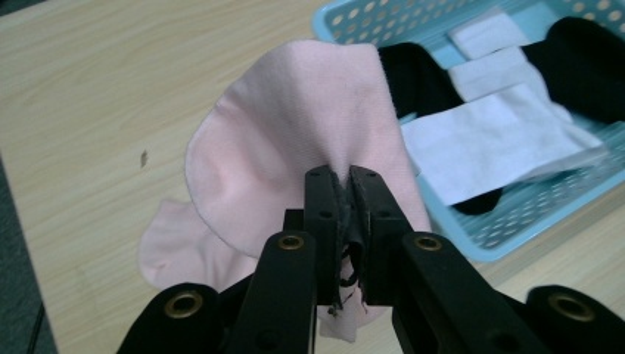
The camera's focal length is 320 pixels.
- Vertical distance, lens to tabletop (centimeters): 27.8
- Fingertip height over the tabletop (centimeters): 16.7
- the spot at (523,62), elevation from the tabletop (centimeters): 3.1
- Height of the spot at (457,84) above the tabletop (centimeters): 2.0
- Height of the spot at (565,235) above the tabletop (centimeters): 0.0
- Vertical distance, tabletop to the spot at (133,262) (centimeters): 0.0
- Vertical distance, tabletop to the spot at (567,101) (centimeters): 2.1
